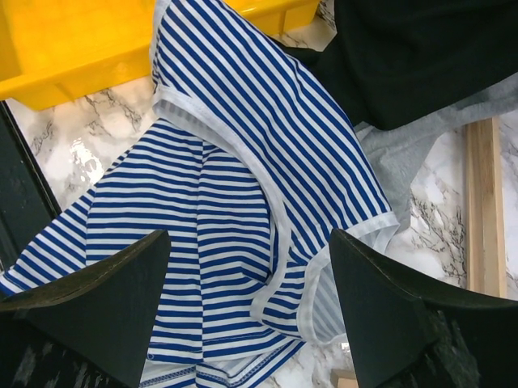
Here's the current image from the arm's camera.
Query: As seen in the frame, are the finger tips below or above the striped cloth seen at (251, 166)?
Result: below
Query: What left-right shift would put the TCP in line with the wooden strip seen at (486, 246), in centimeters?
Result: 22.5 centimeters right
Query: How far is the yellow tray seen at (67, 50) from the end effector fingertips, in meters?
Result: approx. 0.363 meters
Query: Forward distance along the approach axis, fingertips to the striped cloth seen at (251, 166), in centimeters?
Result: approx. 13.6 centimeters
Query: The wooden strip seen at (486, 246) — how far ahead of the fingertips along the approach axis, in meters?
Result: approx. 0.076 meters
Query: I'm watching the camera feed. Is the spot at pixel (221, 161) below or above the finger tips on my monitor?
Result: above
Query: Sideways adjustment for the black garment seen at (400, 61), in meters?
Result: 0.121 meters right
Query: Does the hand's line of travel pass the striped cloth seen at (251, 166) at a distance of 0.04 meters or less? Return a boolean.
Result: false
